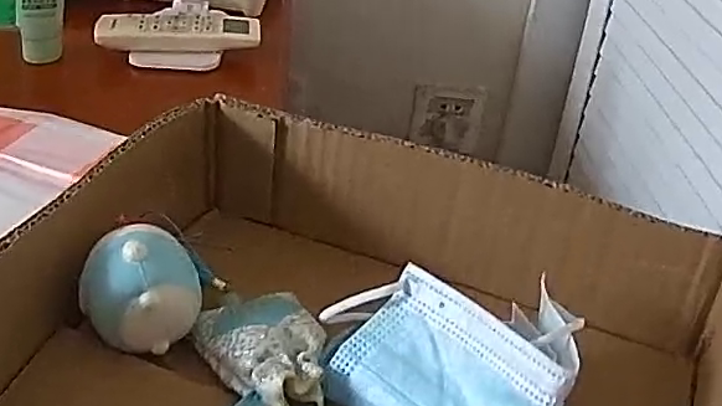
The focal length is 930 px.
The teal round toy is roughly 4.6 cm across.
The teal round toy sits 32.9 cm from the camera.
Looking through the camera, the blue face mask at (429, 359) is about 32.6 cm away.
